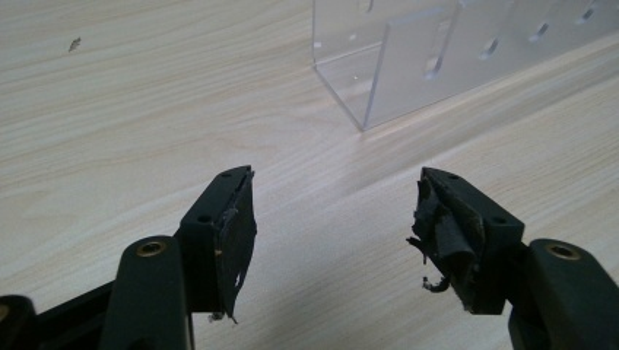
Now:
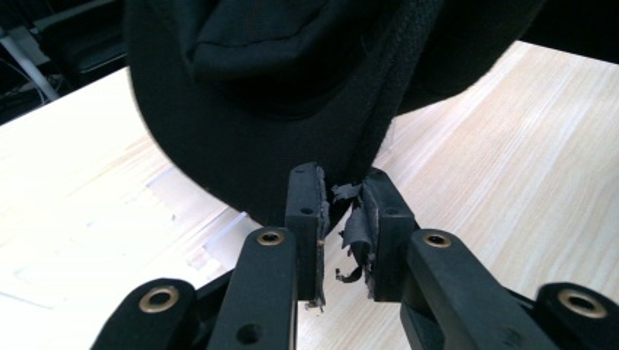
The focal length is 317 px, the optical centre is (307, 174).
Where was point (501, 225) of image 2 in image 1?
out of view
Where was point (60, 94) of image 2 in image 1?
out of view
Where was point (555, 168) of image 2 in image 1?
out of view
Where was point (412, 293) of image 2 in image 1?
on the gripper
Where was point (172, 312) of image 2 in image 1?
on the gripper
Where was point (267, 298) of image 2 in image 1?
on the gripper
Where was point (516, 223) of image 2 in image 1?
out of view
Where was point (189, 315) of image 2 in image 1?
on the gripper
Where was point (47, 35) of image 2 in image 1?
out of view
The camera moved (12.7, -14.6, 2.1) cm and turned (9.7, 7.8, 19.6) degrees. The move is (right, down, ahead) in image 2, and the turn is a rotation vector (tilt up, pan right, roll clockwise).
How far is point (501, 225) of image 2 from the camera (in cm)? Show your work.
Same point in image 1: out of view, so can't triangulate
Depth by eye ≈ 23.5 cm
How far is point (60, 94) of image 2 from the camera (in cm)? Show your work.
Same point in image 1: out of view, so can't triangulate
Depth by eye ≈ 142.9 cm
